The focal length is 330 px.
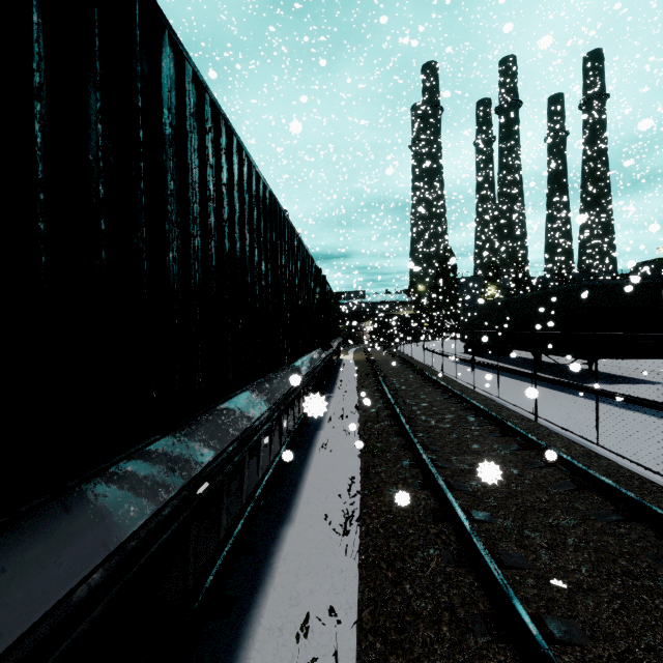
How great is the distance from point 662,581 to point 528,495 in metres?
1.50

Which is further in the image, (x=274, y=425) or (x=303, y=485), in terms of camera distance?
(x=303, y=485)

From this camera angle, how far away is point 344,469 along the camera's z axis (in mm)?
5383

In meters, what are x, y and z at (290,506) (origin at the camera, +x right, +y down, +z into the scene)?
(-0.51, 2.17, 4.12)

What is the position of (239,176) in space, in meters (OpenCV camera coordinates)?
(-0.90, -1.51, 3.24)

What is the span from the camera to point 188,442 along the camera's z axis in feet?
6.19

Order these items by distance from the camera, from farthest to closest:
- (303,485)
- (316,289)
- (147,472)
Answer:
(316,289) > (303,485) > (147,472)

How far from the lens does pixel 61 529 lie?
1.08m

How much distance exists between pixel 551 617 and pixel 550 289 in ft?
46.4

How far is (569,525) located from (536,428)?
13.2 feet

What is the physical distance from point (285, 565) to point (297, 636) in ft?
5.17

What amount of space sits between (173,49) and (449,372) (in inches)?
695

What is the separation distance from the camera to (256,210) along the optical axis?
3787 mm

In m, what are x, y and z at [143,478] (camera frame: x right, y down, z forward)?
(-0.84, 0.65, 1.48)

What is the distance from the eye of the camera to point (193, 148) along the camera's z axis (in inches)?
88.4

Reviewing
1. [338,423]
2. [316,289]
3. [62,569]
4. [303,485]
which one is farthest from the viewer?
[316,289]

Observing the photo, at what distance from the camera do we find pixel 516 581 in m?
2.88

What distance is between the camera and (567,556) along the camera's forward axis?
3.18 m

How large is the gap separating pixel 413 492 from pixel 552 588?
181cm

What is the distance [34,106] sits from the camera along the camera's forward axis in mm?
1124

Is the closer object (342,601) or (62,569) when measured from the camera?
(62,569)

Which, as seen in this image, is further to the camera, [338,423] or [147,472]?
[338,423]

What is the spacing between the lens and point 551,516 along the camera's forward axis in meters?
3.85
